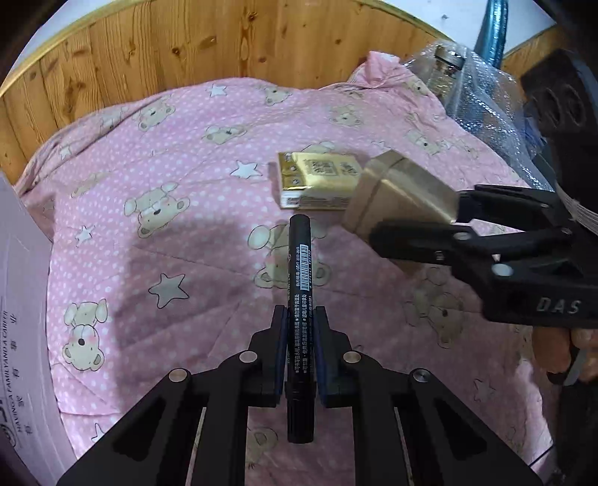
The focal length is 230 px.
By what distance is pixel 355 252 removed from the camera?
0.561 feet

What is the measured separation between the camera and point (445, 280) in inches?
6.53

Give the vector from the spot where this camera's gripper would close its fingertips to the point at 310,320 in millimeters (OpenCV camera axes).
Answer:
(6, 0, -15)

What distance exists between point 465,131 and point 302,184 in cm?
46.9

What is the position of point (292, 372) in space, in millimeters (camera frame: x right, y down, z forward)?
(-3, 59, 104)

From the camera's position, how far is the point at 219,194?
0.186 metres

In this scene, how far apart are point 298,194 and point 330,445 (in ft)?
0.566

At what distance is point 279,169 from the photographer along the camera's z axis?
7.00 inches

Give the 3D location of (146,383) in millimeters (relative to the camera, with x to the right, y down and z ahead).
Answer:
(-95, 81, 103)

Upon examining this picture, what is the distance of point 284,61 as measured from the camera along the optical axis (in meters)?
0.286

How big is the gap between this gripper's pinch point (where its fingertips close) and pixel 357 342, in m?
0.043

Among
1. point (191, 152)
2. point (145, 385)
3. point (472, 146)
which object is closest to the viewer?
point (145, 385)

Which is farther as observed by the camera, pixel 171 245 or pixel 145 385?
pixel 171 245

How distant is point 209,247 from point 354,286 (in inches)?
4.23

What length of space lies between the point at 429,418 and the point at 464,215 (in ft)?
0.415

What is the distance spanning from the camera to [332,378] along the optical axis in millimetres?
72

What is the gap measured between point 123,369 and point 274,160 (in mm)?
223

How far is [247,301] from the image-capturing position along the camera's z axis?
142 mm

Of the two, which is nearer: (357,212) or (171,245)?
(357,212)

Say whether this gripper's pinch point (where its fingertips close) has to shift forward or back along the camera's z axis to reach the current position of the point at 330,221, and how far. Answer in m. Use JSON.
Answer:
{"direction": "forward", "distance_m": 0.054}

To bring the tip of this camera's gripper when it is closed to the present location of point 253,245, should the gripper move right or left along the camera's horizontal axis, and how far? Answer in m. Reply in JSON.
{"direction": "left", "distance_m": 0.033}

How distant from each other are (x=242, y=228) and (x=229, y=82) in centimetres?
24.7

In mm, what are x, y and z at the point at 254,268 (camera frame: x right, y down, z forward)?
(-30, 10, 155)

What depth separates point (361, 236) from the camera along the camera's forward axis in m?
0.125

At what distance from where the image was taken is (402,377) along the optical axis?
0.229ft

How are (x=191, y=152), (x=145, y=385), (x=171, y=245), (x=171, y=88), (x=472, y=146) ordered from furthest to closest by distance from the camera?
(x=472, y=146)
(x=171, y=88)
(x=191, y=152)
(x=171, y=245)
(x=145, y=385)

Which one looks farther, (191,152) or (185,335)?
(191,152)
